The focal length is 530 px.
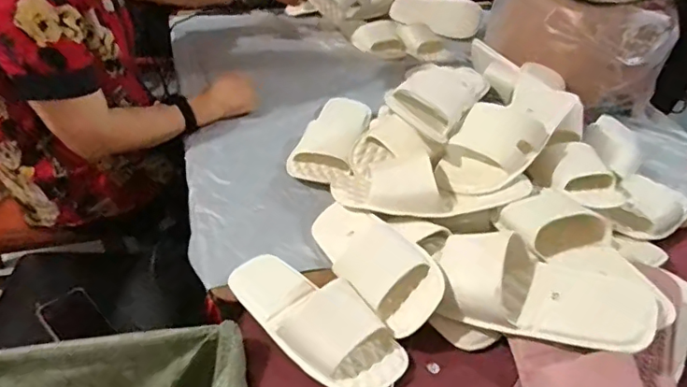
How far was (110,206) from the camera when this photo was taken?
3.464ft

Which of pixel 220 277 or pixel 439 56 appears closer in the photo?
pixel 220 277

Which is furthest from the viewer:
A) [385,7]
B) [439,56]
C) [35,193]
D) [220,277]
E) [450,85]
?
[385,7]

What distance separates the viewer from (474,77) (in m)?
1.045

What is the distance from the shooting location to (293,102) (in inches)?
41.62

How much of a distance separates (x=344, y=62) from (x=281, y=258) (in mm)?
655

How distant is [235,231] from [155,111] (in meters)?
0.285

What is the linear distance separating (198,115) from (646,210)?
0.765 metres

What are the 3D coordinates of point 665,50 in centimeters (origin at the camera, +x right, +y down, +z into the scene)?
(62.4, -27.8, 103.6)

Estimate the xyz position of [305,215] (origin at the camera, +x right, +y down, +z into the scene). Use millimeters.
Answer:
(-58, 33, 798)

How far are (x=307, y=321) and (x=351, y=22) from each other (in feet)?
3.542

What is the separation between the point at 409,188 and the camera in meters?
0.751

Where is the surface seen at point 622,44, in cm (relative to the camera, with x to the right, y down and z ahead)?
(51.8, -27.7, 99.0)

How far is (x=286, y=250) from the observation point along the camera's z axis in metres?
0.745

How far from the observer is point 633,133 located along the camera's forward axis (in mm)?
1135

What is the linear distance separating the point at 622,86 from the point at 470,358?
718 millimetres

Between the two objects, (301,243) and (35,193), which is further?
(35,193)

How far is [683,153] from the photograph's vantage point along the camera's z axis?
1.101 m

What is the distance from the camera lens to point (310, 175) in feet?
2.850

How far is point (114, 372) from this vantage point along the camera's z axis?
568 millimetres

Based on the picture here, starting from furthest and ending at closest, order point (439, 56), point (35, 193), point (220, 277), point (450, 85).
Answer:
point (439, 56)
point (35, 193)
point (450, 85)
point (220, 277)

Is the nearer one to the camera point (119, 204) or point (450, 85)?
point (450, 85)

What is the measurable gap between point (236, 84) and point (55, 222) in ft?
1.485
